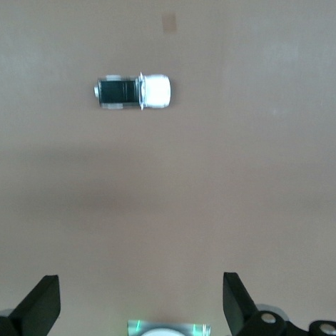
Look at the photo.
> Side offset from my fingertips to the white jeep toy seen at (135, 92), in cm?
3.5 cm to the left
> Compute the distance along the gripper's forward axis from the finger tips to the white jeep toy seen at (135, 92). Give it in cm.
33.7 cm
